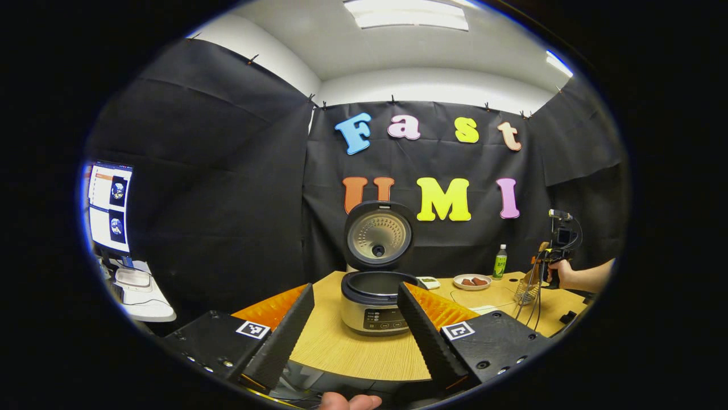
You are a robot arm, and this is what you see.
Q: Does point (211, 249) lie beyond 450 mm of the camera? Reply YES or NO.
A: YES
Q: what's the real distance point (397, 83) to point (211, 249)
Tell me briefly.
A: roughly 2295 mm
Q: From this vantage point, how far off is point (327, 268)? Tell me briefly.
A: 1073 mm, roughly.
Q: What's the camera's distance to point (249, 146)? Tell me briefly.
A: That's 735 mm.
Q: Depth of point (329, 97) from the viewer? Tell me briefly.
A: 1749 mm.
